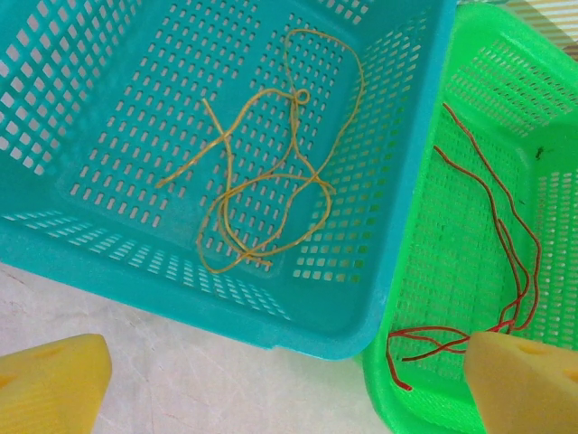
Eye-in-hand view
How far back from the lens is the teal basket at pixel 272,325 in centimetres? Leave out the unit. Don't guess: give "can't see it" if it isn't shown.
19.3
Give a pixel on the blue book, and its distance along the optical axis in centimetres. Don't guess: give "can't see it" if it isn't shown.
can't see it
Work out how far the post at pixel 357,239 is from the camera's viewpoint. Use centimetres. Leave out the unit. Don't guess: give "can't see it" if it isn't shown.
can't see it
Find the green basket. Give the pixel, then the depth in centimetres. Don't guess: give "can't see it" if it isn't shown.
406,297, 34.6 centimetres
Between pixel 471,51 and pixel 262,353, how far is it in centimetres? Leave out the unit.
34.3
